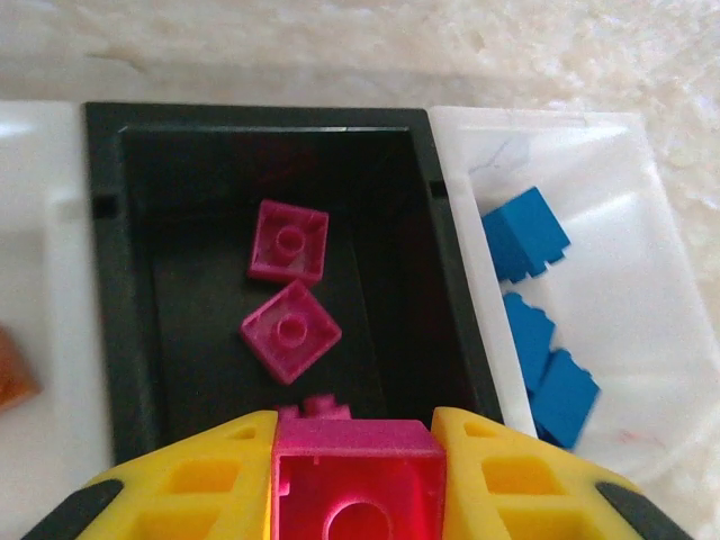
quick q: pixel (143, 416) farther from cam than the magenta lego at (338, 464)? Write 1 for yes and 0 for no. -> 1
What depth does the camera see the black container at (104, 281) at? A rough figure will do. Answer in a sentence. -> The black container at (104, 281) lies at roughly 12 cm from the camera.
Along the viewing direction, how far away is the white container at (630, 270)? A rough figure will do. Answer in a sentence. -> The range from the camera to the white container at (630, 270) is 22 cm.
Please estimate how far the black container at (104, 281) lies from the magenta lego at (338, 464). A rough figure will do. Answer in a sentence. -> The segment joining the black container at (104, 281) and the magenta lego at (338, 464) has a length of 9 cm.
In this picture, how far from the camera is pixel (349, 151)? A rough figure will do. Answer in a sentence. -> The distance from the camera to pixel (349, 151) is 17 cm.
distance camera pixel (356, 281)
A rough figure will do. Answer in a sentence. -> Pixel (356, 281) sits 23 cm from the camera.
